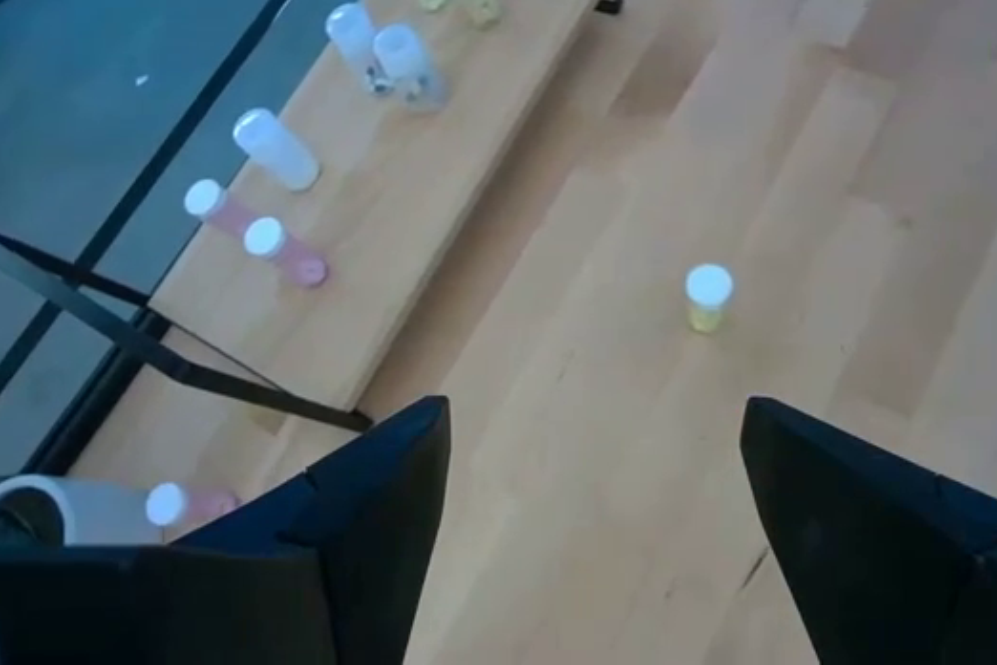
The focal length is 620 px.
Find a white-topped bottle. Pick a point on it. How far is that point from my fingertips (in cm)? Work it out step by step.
Where the fingertips would meet: at (596, 435), depth ≈ 11.0 cm
White-topped bottle: at (272, 146), depth ≈ 43.5 cm
Ahead = object depth − fingertip depth = 43.5 − 11.0 = 32.5 cm
Right of the fingertips ≈ -19.9 cm
Down from the fingertips ≈ -14.7 cm
Straight-line distance = √(ahead² + right² + down²) = √(32.5² + (-19.9)² + (-14.7)²) = 40.8 cm
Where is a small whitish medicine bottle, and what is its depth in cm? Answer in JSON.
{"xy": [709, 281], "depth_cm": 36.7}
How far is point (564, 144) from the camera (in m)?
0.493
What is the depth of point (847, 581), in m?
0.076
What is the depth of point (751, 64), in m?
0.481
